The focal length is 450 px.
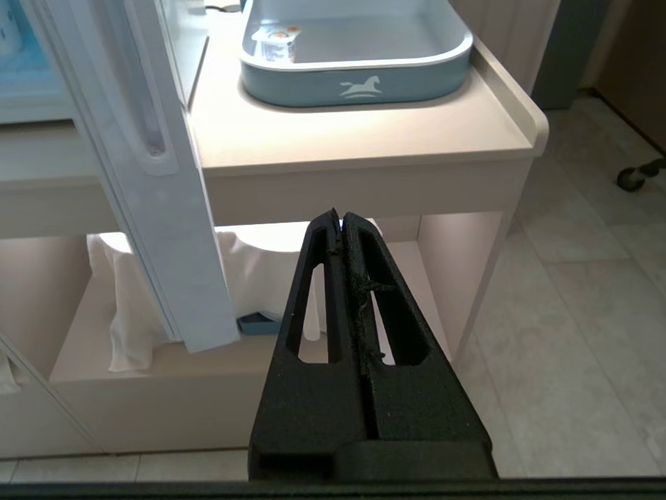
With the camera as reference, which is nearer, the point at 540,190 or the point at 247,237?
the point at 247,237

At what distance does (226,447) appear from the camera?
1.143m

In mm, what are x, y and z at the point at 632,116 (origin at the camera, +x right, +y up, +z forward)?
(1426, 639, 2254)

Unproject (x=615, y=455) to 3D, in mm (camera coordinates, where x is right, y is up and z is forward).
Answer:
(727, -533, 1212)

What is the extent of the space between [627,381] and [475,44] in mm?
1141

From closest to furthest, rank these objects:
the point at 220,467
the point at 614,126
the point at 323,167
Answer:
the point at 323,167 → the point at 220,467 → the point at 614,126

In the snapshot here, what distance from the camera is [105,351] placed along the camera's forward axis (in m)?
0.925

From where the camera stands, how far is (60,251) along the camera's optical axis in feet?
3.060

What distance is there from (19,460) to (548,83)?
8.522ft

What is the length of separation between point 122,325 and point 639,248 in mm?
1724

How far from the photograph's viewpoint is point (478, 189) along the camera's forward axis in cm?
60.6

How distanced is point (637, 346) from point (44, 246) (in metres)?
1.643

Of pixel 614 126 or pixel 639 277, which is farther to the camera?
pixel 614 126

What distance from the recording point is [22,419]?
964mm

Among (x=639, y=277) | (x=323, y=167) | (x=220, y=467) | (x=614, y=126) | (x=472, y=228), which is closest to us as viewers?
(x=323, y=167)

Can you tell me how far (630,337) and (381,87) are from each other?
4.230 ft

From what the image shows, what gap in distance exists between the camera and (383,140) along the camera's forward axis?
1.895 ft

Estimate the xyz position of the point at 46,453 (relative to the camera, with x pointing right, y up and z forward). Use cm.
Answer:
(-73.4, -52.0, 110.5)

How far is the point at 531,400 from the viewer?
1.300 meters

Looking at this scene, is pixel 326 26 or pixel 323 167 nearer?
pixel 323 167

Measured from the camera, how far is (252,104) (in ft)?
2.111

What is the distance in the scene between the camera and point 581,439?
4.050 feet

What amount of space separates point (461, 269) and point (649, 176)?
57.56 inches
